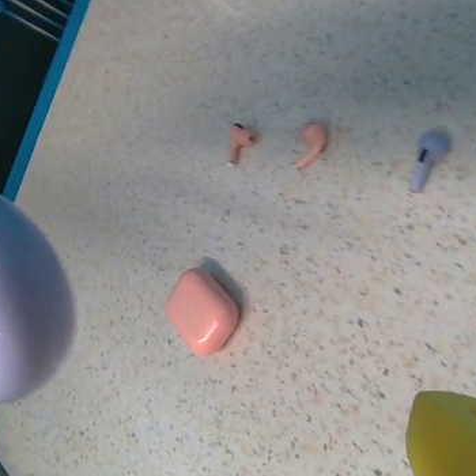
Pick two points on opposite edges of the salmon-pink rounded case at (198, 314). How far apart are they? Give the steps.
True size: about 4.2 cm
Opposite edges: (180, 333), (223, 290)
Size in the image = sqrt((223 - 180)^2 + (333 - 290)^2) = 61 px
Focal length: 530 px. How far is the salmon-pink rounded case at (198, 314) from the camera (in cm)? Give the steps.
Depth = focal length * true size / size in the image = 530 * 4.2 / 61 = 36.5 cm
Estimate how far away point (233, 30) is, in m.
0.455
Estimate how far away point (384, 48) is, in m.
0.333
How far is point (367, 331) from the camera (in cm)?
28.5
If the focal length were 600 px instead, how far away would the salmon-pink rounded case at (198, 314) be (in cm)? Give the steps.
Depth = focal length * true size / size in the image = 600 * 4.2 / 61 = 41.3 cm
